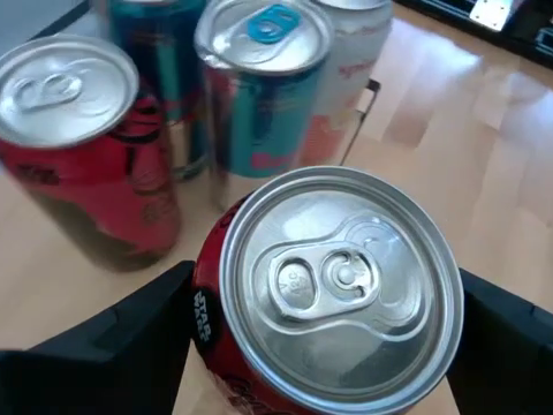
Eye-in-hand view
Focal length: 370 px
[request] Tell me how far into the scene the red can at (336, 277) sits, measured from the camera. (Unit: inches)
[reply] 3.3 in
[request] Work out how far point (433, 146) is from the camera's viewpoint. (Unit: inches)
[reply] 20.0 in
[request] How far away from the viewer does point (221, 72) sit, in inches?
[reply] 5.5 in
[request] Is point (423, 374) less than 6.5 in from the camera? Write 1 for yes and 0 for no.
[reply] 1
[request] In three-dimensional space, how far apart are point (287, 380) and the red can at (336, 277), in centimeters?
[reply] 2.4 cm
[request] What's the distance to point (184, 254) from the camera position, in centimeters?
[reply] 23.5 cm
